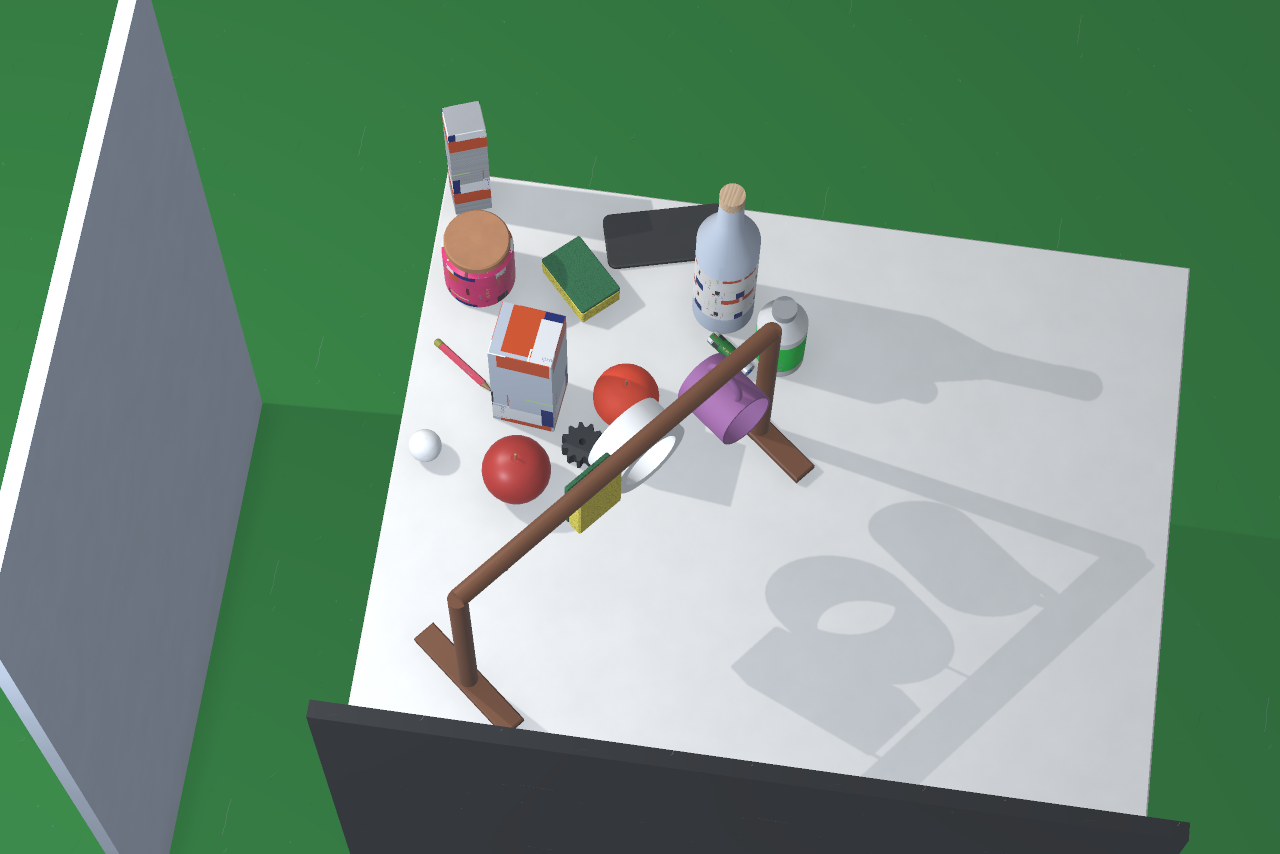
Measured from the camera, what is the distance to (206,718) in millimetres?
4365

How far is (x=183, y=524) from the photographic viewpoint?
4.060 meters

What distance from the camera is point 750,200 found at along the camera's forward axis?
15.421 ft

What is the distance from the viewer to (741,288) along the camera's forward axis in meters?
3.520

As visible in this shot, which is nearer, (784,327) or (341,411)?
(784,327)

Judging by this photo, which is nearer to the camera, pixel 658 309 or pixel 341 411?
pixel 658 309

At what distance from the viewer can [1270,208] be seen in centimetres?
470.5

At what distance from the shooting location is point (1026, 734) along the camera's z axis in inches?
135.50

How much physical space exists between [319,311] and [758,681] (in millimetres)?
1404

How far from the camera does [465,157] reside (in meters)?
3.556

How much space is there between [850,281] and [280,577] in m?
1.196

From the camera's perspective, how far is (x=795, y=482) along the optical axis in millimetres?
3555

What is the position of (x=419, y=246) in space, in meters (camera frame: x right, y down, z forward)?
(-0.347, -0.284, 4.663)

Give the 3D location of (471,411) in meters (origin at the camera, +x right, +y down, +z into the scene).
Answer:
(-0.204, -0.019, 3.589)

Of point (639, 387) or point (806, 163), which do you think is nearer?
point (639, 387)

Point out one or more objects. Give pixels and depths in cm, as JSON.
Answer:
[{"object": "mug", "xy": [728, 403], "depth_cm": 332.9}, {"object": "box", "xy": [528, 366], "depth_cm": 341.1}]

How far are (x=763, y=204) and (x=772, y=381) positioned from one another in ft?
4.309

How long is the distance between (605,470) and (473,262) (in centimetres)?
42.9
